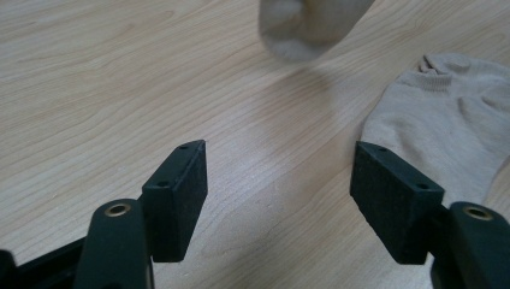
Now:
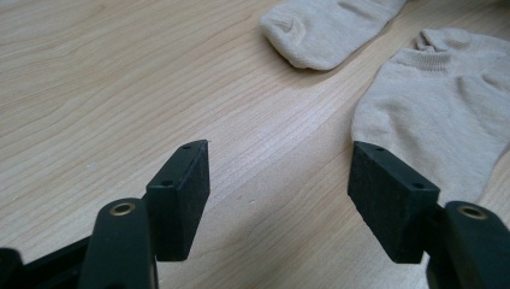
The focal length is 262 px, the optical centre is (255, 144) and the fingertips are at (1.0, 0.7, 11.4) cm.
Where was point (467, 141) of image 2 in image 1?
[467, 156]
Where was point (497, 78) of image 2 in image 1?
[495, 100]
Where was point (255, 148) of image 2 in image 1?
[272, 157]
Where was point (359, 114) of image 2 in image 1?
[367, 129]
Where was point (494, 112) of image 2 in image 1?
[492, 130]
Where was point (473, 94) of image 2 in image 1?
[472, 113]
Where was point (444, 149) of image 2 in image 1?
[446, 163]
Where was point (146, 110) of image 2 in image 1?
[171, 120]
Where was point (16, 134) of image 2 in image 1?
[55, 138]
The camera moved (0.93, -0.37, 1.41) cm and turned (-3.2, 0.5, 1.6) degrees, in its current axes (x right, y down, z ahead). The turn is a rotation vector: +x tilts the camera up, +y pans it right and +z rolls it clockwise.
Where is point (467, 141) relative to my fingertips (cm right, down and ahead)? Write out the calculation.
In image 1: (467, 156)
Lens distortion: small
With the camera's turn undone = (467, 156) rotated by (3.2, -0.5, -1.6) degrees = (463, 135)
Disparity in y = 135 - 141 = -6 px, too small to triangulate
Depth: about 14.9 cm
Right of the camera = (x - centre x) * depth / focal length = (467 - 255) * 14.9 / 262 = 12.1 cm
Down from the camera = (y - centre y) * depth / focal length = (141 - 144) * 14.9 / 262 = -0.2 cm
From the fingertips = (right, down, depth) - fingertips = (12.1, -0.2, 14.9) - (1.0, 0.7, 11.4) = (11.1, -0.9, 3.5) cm
Would the fingertips close on that exact spot? no
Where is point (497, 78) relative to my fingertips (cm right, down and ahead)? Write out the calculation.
In image 1: (495, 100)
Lens distortion: small
With the camera's turn undone = (495, 100) rotated by (3.2, -0.5, -1.6) degrees = (492, 78)
Disparity in x = 492 - 497 = -5 px, too small to triangulate
Depth: about 17.6 cm
Right of the camera: about 16.4 cm
Down from the camera: about -4.5 cm
From the fingertips = (right, down, depth) - fingertips = (16.4, -4.5, 17.6) - (1.0, 0.7, 11.4) = (15.4, -5.2, 6.2) cm
Would the fingertips close on that exact spot? no
